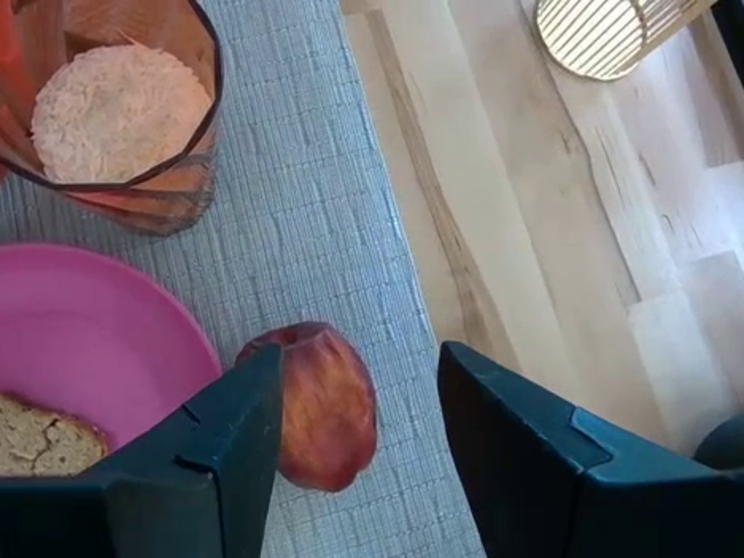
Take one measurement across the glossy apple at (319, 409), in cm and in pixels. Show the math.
Actual span: about 7.9 cm
Edges: (285, 326), (350, 484)
Span in pixels = sqrt((350 - 285)^2 + (484 - 326)^2) = 171 px
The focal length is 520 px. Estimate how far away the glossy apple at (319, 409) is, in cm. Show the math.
Distance = focal length * actual span / span in pixels = 520 * 7.9 / 171 = 24.0 cm
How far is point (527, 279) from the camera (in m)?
0.309
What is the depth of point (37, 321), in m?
0.268
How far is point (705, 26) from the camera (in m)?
0.354
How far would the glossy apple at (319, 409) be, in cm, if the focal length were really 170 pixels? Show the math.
Distance = focal length * actual span / span in pixels = 170 * 7.9 / 171 = 7.9 cm
